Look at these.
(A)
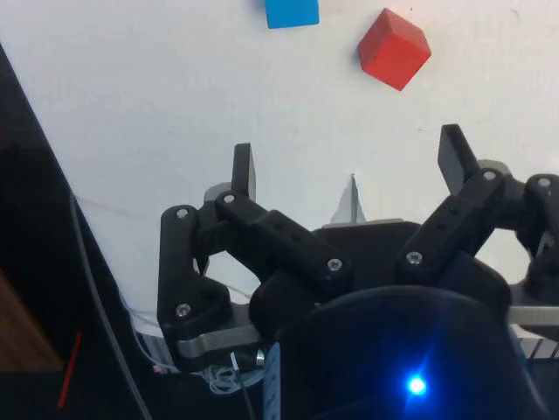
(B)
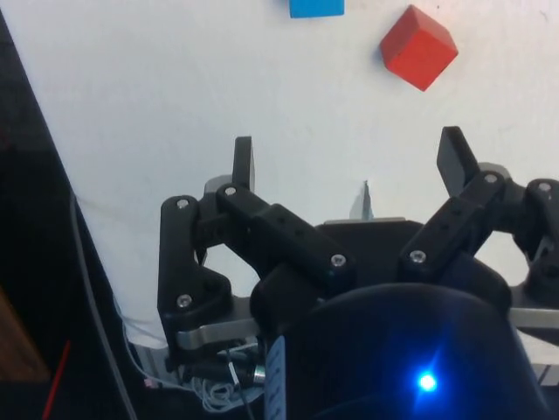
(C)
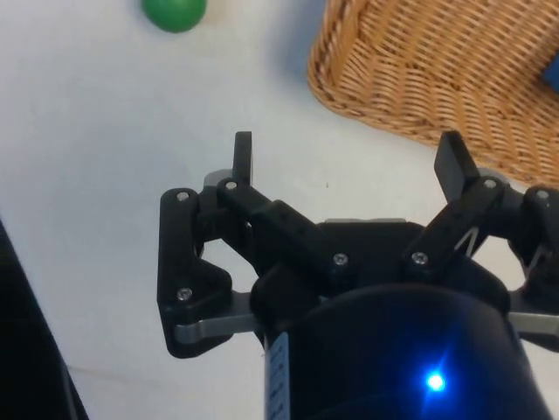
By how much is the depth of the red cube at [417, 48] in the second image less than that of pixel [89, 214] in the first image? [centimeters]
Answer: 25.4 centimetres
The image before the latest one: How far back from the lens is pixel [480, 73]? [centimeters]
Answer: approximately 57.0 centimetres
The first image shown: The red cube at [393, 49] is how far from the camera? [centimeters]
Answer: approximately 51.7 centimetres
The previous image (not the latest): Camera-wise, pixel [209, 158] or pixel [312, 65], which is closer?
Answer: pixel [312, 65]
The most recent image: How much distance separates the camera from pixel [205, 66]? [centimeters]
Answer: approximately 40.0 centimetres
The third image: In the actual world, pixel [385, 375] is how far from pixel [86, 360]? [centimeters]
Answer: approximately 58.0 centimetres
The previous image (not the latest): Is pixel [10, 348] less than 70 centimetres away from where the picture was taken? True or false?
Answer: false
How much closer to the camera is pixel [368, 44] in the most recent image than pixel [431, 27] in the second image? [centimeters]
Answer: 12.2 centimetres
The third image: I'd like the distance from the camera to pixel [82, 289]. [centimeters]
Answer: approximately 54.0 centimetres
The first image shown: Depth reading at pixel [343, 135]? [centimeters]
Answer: approximately 65.4 centimetres
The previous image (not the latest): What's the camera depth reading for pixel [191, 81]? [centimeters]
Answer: approximately 58.0 centimetres
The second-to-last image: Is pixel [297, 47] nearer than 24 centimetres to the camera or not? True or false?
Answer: false
